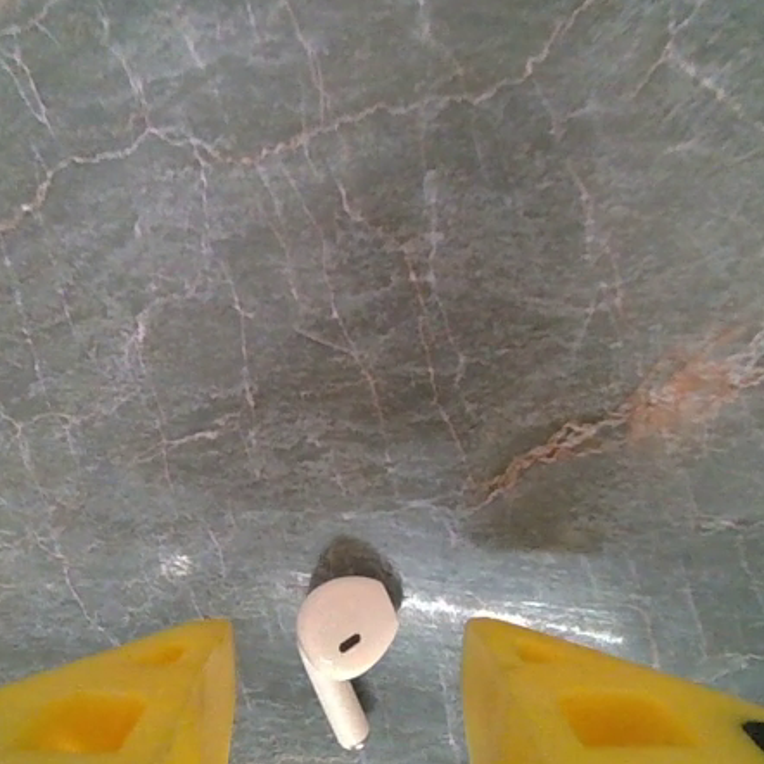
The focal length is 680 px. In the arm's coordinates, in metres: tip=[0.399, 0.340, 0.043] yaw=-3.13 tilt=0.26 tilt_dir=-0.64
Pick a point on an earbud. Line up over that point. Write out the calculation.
Earbud: pixel (343, 631)
Where the gripper would land: (365, 597)
Gap right in the image ≈ -0.002 m
Gap up in the image ≈ -0.004 m
Image right, in the arm's axes = (cos(yaw), sin(yaw)) = (cos(-3.13), sin(-3.13)) = (-1.000, -0.012)
Image up, in the arm's axes = (-sin(yaw), cos(yaw)) = (0.012, -1.000)
Move = gap right * image right + gap up * image up = -0.002 * (-1.000, -0.012) + (-0.004) * (0.012, -1.000) = (0.002, 0.004) m
Goal = tip + move = (0.399, 0.340) + (0.002, 0.004) = (0.401, 0.344) m
Length of the move = sqrt(0.002^2 + 0.004^2) = 0.004 m
Lined up before the move (within 0.02 m)? 0.004 < 0.02, so yes
